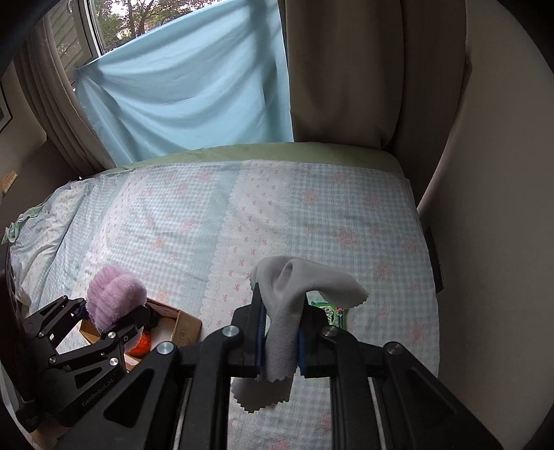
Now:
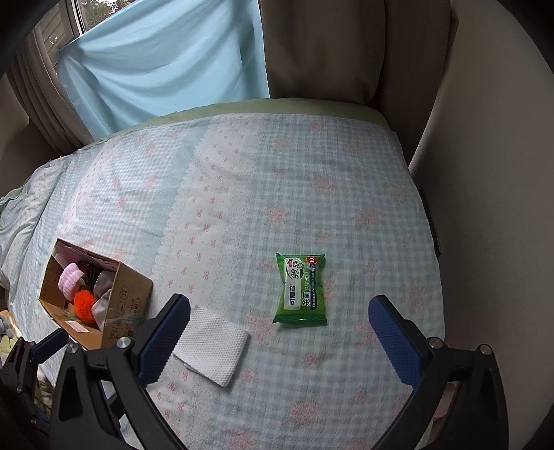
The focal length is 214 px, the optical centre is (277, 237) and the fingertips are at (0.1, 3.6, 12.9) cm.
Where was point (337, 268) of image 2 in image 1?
[358, 312]
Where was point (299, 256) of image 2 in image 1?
[330, 305]
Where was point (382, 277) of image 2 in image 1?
[392, 319]
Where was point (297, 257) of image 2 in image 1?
[329, 305]
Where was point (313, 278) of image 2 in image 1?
[341, 322]
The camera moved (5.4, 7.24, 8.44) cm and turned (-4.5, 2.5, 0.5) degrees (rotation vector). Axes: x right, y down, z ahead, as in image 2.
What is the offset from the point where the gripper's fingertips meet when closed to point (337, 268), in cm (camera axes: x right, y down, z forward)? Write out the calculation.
Same point in image 1: (358, 312)
Lens distortion: too large to triangulate
Depth by eye ≈ 33.6 cm
Right of the camera ≈ 9.7 cm
Down from the camera ≈ 5.1 cm
Offset = (right, down, depth) - fingertips = (9.7, 5.1, 33.6) - (0.1, 3.6, 12.9) = (9.6, 1.5, 20.7) cm
Is that point where the fingertips would close? no
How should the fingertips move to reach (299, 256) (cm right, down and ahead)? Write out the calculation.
Same point in image 1: (330, 305)
Lens distortion: too large to triangulate
Depth by eye ≈ 33.1 cm
Right of the camera = (x - centre x) × depth / focal length = (299 - 277) × 33.1 / 214 = 3.4 cm
Down from the camera = (y - centre y) × depth / focal length = (256 - 237) × 33.1 / 214 = 2.9 cm
Offset = (right, down, depth) - fingertips = (3.4, 2.9, 33.1) - (0.1, 3.6, 12.9) = (3.3, -0.7, 20.2) cm
Is that point where the fingertips would close? no
